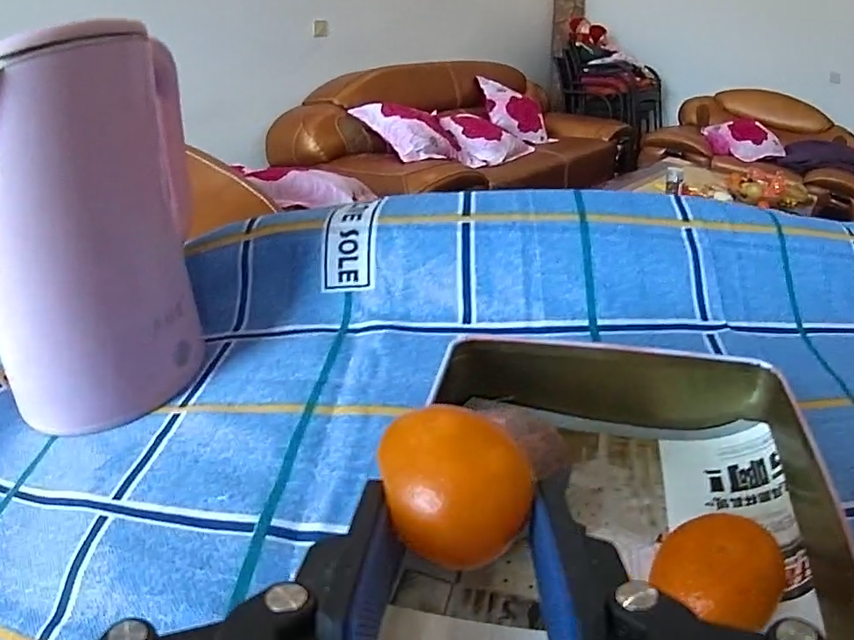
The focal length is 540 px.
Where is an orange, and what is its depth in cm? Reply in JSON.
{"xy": [460, 487], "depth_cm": 10.5}
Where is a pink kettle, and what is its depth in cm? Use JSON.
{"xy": [66, 119], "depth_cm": 18.2}
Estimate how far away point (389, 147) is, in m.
2.180
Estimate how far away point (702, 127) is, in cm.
317.5
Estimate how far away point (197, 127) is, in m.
1.929
